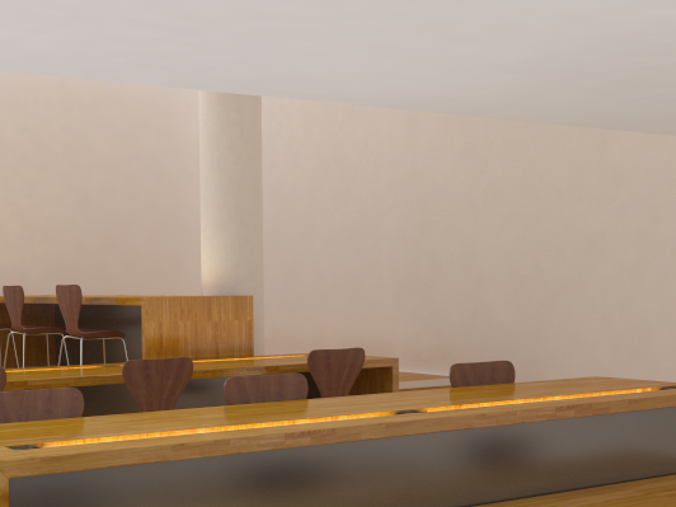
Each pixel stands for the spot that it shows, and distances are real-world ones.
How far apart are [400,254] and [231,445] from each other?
550 cm

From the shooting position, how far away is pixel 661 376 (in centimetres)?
676

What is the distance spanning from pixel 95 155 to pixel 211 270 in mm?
3327

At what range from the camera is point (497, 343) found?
7.83 meters

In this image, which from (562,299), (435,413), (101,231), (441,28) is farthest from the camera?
(101,231)

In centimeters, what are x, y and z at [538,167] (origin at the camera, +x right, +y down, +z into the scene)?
(131, -56, 756)

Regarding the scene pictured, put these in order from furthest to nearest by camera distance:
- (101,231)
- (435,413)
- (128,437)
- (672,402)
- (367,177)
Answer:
(101,231) > (367,177) > (672,402) > (435,413) > (128,437)

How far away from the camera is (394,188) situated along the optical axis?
873 centimetres

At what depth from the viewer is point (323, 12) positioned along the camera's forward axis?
2.58ft

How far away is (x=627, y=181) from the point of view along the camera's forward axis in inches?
275

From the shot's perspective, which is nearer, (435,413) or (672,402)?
(435,413)

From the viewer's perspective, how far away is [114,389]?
6.40 meters

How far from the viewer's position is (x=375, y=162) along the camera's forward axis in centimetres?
892

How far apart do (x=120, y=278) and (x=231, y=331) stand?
3.80 meters

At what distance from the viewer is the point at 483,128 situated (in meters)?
7.97

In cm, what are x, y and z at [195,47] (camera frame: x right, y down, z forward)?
(-11, -16, 89)

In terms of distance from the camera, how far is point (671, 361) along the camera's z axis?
264 inches

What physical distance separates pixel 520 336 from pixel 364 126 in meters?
2.32

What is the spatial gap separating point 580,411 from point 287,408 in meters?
1.06

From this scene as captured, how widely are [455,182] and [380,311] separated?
1.28 m

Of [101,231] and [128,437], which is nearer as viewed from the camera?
[128,437]

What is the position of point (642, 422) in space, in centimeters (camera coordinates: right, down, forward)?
(116, 65, 436)

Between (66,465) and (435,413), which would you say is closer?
(66,465)
